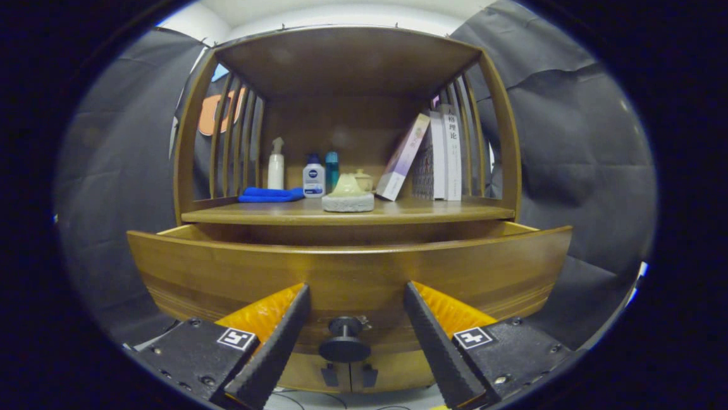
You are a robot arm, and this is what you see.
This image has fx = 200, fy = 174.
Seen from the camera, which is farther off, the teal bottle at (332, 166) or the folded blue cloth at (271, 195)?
The teal bottle
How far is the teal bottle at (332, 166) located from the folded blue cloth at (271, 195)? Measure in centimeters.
19.0 cm
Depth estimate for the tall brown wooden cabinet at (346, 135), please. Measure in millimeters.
568 mm
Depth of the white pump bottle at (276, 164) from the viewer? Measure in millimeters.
513 mm
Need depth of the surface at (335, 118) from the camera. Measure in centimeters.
55.8 cm
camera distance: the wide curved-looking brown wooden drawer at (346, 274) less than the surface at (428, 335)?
No
